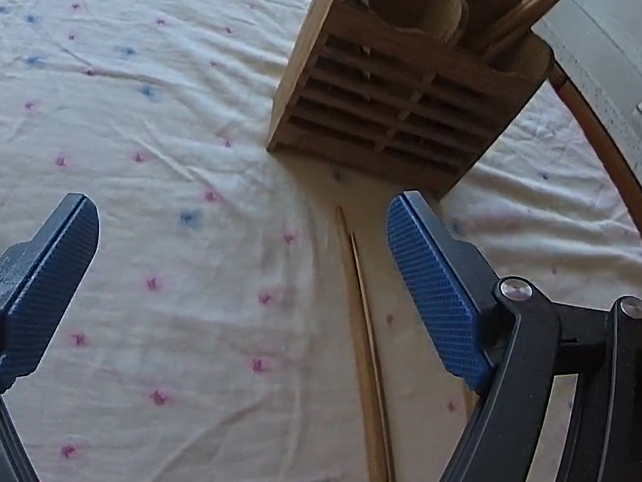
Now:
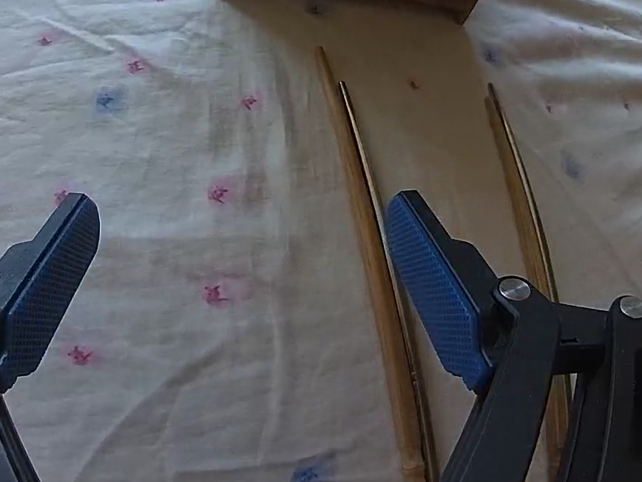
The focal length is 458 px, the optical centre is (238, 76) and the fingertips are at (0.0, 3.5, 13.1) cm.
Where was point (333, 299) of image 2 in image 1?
[335, 378]
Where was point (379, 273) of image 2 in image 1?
[366, 365]
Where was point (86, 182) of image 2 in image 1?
[170, 276]
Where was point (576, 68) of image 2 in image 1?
[519, 241]
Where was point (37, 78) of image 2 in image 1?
[132, 188]
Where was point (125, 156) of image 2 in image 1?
[200, 262]
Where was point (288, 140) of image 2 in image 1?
[313, 268]
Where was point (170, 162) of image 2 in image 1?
[232, 271]
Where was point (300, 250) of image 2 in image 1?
[316, 344]
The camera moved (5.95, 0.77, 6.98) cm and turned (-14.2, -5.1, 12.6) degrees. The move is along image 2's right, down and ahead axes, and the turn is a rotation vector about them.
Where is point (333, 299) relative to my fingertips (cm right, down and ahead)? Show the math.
In image 1: (335, 378)
Lens distortion: too large to triangulate
Depth by eye ≈ 14.2 cm
Right of the camera ≈ 3.3 cm
Down from the camera ≈ 7.7 cm
From the fingertips = (right, down, depth) - fingertips = (3.3, 7.7, 14.2) - (0.0, 3.5, 13.1) = (3.3, 4.2, 1.1) cm
Is that point where the fingertips would close? no
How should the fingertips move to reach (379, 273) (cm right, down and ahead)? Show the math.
In image 1: (366, 365)
Lens distortion: too large to triangulate
Depth by eye ≈ 14.7 cm
Right of the camera ≈ 5.1 cm
Down from the camera ≈ 7.0 cm
From the fingertips = (right, down, depth) - fingertips = (5.1, 7.0, 14.7) - (0.0, 3.5, 13.1) = (5.1, 3.5, 1.6) cm
Is that point where the fingertips would close? no
